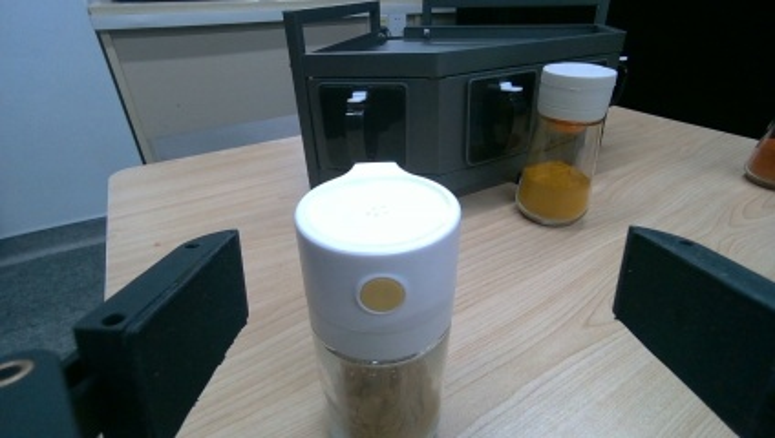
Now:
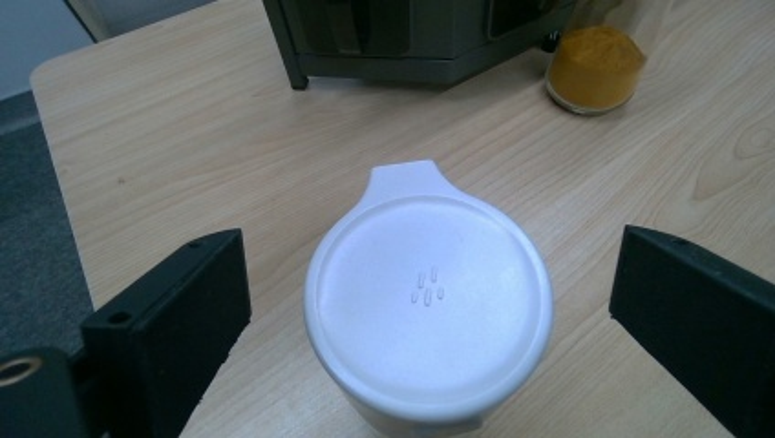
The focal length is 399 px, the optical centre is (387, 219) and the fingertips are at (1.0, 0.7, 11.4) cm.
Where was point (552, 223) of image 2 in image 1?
[518, 297]
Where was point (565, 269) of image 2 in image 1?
[528, 331]
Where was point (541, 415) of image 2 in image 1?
out of view
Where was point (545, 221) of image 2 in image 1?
[512, 295]
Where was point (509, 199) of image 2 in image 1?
[482, 278]
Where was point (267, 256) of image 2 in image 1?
[267, 303]
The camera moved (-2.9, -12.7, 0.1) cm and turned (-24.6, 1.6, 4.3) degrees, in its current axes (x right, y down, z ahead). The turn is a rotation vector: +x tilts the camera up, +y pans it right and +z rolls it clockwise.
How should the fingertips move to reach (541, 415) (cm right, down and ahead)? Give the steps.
In image 1: out of view, so can't triangulate
Estimated depth ≈ 25.4 cm
Right of the camera ≈ 9.9 cm
Down from the camera ≈ 12.6 cm
Offset = (right, down, depth) − fingertips = (9.9, 12.6, 25.4) − (1.0, 0.7, 11.4) = (8.9, 11.9, 14.0) cm
Is that point where the fingertips would close? no
